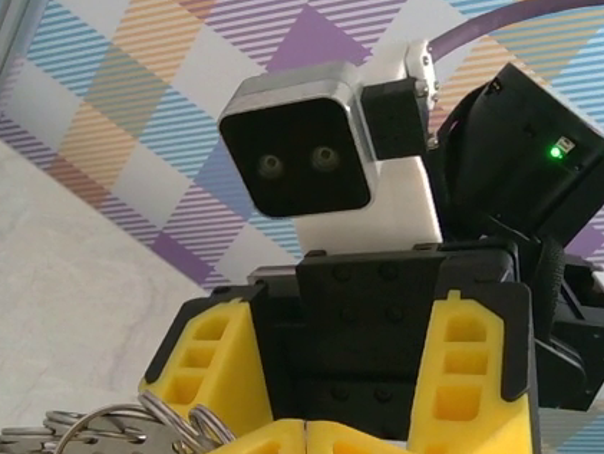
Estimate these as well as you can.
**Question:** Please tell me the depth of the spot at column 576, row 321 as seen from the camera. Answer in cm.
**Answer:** 26.2

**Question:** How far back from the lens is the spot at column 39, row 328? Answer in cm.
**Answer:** 51.7

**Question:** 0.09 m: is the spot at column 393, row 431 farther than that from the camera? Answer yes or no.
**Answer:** Yes

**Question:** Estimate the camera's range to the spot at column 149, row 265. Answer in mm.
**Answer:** 679

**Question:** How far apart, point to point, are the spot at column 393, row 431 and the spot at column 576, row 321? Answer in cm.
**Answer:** 12.0

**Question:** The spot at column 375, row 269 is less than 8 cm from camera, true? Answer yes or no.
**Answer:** No

